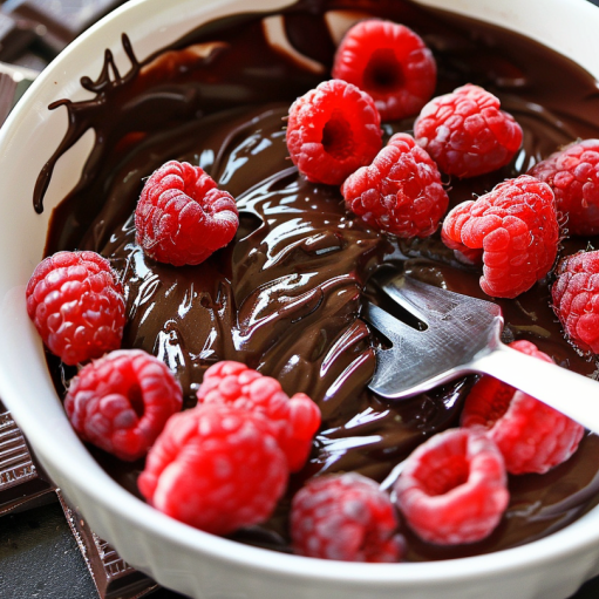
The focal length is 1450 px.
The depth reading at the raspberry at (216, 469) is 20.5 cm.
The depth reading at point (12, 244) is 24.5 cm.
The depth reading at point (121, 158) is 27.2 cm.
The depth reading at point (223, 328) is 24.7 cm.
